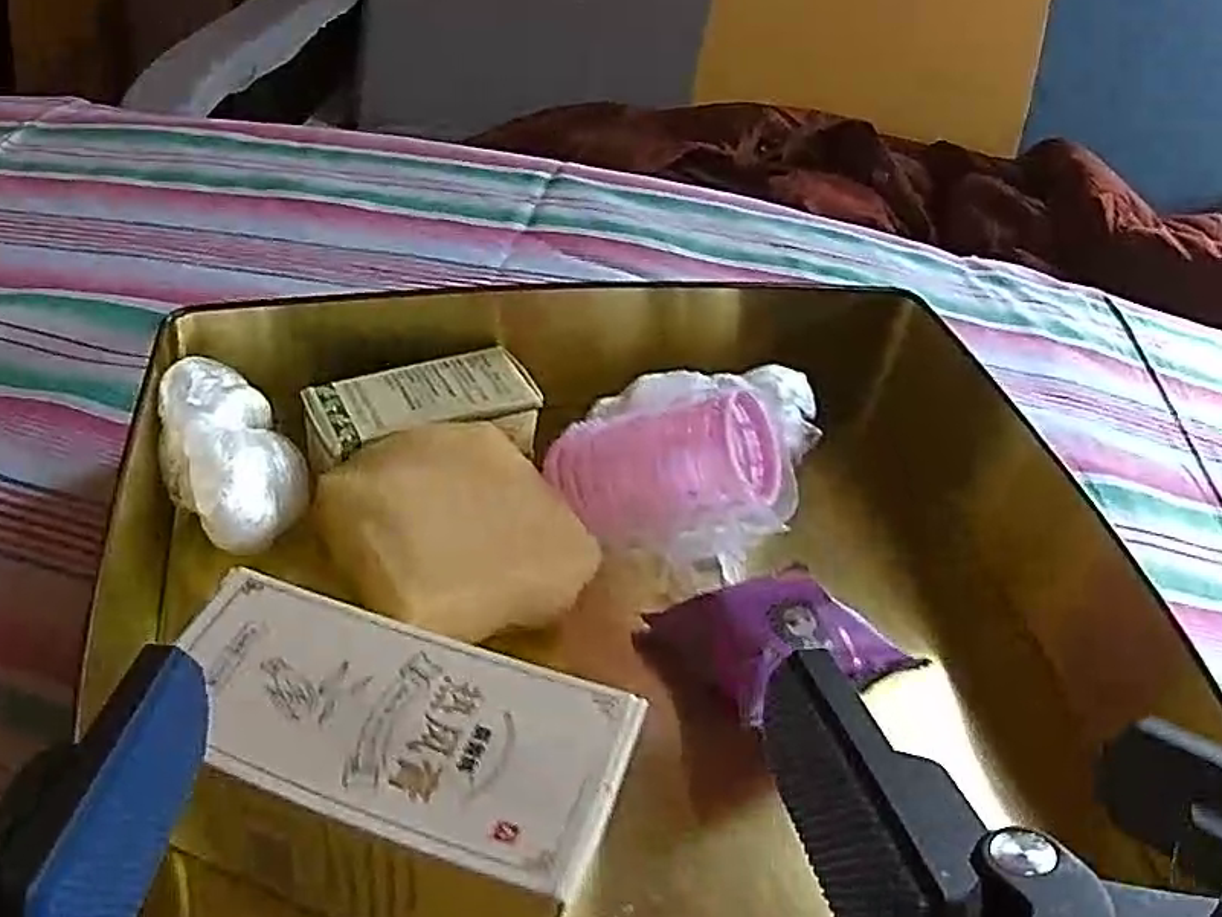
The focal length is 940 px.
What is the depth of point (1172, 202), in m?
0.871
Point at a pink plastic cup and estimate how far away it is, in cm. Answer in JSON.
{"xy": [672, 470], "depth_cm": 25.0}
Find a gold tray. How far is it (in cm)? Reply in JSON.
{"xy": [992, 562], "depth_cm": 28.6}
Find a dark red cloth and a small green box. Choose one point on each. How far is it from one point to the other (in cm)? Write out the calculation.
Dark red cloth: pixel (1022, 196), depth ≈ 76.5 cm
Small green box: pixel (420, 402), depth ≈ 29.5 cm
Gap in the image plane ≈ 56.7 cm
Depth gap = 76.5 − 29.5 = 47.0 cm
Distance = √(gap in the image plane² + depth gap²) = √(56.7² + 47.0²) = 73.6 cm
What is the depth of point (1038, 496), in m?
0.263
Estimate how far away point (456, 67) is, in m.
1.001
